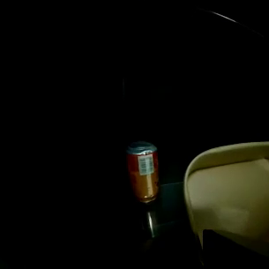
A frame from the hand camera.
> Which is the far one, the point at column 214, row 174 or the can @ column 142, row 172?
can @ column 142, row 172
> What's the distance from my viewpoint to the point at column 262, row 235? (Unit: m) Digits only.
0.080
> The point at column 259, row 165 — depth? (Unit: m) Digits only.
0.125
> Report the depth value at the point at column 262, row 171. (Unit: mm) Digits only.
120
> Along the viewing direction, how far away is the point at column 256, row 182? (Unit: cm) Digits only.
11.6
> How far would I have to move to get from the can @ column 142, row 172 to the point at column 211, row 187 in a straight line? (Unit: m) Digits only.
0.134
